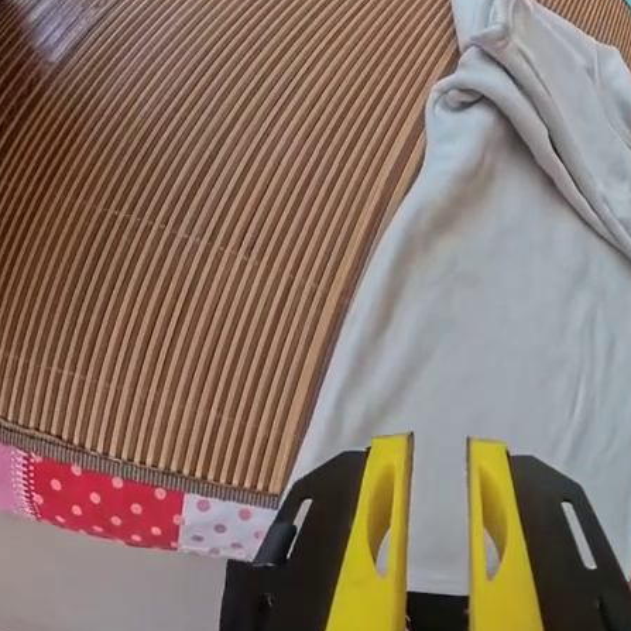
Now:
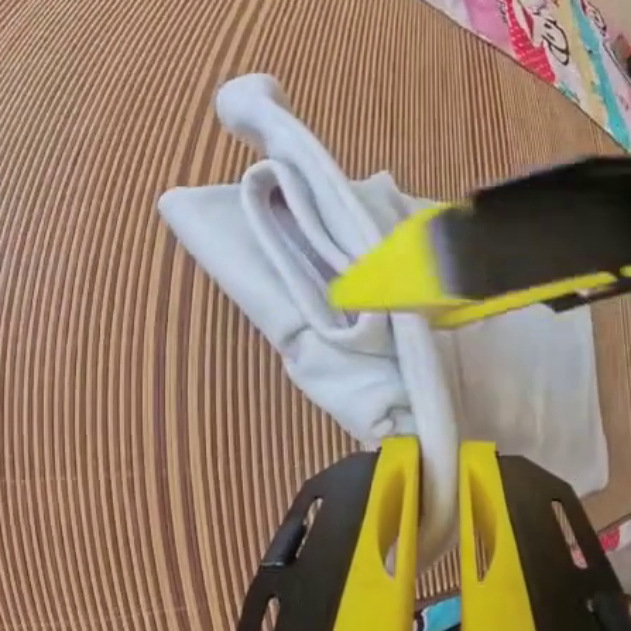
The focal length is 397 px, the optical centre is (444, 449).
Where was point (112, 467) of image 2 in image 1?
[295, 292]
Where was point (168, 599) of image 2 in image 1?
[287, 432]
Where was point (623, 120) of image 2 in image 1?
out of view
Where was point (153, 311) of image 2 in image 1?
[384, 182]
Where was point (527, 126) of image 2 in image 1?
out of view
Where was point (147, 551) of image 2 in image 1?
[291, 379]
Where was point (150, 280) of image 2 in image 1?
[389, 157]
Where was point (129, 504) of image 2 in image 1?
[295, 330]
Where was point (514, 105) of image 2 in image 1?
out of view
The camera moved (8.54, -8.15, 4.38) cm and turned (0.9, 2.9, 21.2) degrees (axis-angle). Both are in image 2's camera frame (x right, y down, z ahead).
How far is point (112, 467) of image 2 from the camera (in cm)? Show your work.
Match in image 1: (295, 292)
Lens distortion: too large to triangulate
Estimated depth ≈ 24.2 cm
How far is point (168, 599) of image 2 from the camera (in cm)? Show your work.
Match in image 1: (287, 432)
Lens distortion: too large to triangulate
Estimated depth ≈ 26.8 cm
